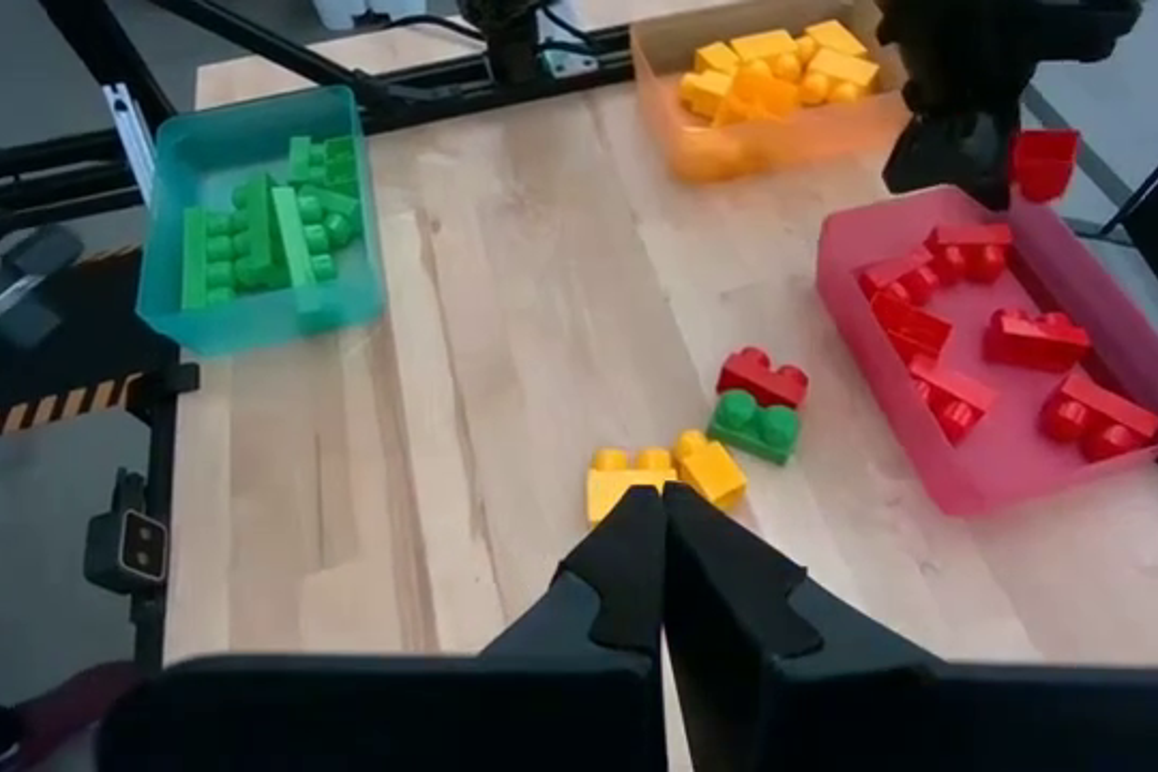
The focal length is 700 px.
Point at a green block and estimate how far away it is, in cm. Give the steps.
Location: (760, 429)
Endpoints: (714, 410), (797, 441)
Apparent span = sqrt((797 - 714)**2 + (441 - 410)**2) = 89 px
Real span ~ 6.2 cm
Depth = focal length * real span / apparent span = 700 * 6.2 / 89 = 48.8 cm
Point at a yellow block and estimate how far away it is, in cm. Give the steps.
Location: (708, 470)
Endpoints: (679, 444), (743, 494)
Apparent span = sqrt((743 - 679)**2 + (494 - 444)**2) = 81 px
Real span ~ 5.7 cm
Depth = focal length * real span / apparent span = 700 * 5.7 / 81 = 49.3 cm
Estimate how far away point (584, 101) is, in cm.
74.7
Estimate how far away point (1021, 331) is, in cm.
52.7
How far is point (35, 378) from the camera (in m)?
1.618
